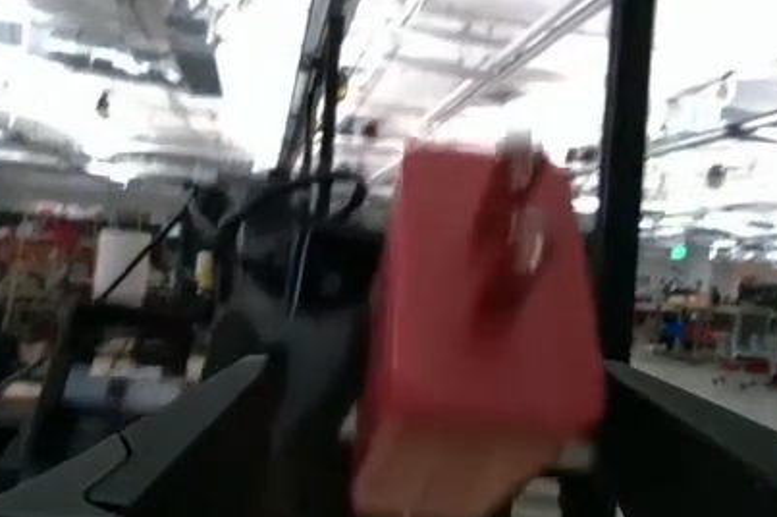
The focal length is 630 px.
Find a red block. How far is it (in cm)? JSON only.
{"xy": [484, 363], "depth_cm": 8.3}
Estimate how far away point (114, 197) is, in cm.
481.8
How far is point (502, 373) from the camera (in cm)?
8.3
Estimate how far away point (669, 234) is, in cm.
467.4
